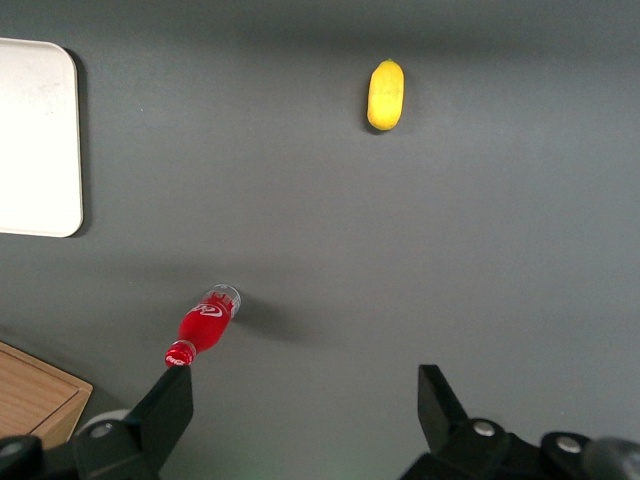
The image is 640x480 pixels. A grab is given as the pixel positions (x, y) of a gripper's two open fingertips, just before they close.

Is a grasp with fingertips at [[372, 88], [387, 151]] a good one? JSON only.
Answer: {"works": false, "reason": "finger_hits_object"}

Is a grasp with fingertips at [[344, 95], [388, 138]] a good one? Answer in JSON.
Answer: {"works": false, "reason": "slips"}

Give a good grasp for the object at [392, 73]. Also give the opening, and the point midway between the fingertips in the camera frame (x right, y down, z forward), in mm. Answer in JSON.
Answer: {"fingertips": [[360, 96], [407, 97]], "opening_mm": 64, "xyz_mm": [80, -194, 520]}

